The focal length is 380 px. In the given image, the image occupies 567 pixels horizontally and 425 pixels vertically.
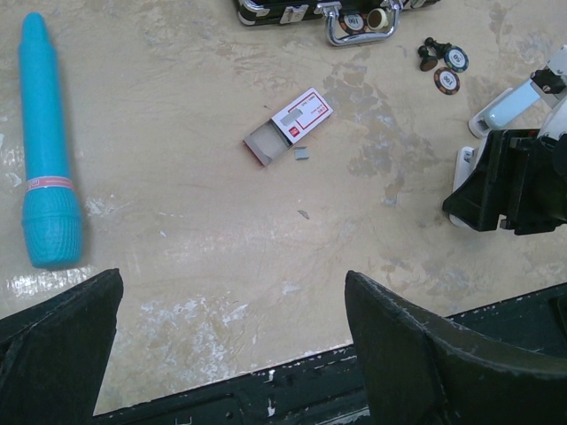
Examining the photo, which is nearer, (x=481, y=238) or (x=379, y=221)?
(x=379, y=221)

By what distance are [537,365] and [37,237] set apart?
12.37 inches

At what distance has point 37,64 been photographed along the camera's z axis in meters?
0.314

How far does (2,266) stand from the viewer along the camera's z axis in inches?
11.74

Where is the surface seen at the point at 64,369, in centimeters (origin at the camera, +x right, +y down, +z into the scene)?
(-5.8, 4.2, 9.6)

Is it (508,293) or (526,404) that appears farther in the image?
(508,293)

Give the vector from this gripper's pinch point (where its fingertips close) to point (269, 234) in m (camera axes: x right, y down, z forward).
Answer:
(0.005, -0.004, 0.241)

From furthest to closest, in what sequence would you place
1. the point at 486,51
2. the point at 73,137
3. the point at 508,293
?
the point at 486,51
the point at 508,293
the point at 73,137

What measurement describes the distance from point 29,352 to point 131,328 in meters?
0.265

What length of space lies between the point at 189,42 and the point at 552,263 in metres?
0.527

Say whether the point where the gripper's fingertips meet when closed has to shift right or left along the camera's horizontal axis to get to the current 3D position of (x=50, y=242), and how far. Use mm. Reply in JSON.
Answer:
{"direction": "left", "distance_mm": 161}

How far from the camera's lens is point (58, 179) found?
11.68 inches

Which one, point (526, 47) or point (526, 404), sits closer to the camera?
point (526, 404)

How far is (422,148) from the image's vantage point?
48.3 centimetres

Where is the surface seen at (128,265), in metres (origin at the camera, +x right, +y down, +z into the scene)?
(-0.141, 0.048, 0.334)

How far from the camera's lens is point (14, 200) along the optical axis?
0.312 meters

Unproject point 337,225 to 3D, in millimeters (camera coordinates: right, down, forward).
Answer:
(58, 14, 418)

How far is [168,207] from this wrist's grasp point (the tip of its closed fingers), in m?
0.232

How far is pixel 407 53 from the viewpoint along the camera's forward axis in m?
0.509

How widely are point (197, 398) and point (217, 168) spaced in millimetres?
217

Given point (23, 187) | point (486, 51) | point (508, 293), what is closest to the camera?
point (23, 187)

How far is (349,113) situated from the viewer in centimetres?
45.6

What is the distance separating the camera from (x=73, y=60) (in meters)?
0.355

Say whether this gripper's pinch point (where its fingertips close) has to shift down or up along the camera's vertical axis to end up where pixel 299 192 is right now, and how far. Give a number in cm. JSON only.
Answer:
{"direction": "up", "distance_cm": 4.7}

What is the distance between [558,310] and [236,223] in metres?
0.413

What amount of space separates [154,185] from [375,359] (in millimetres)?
295

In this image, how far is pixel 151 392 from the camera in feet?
1.045
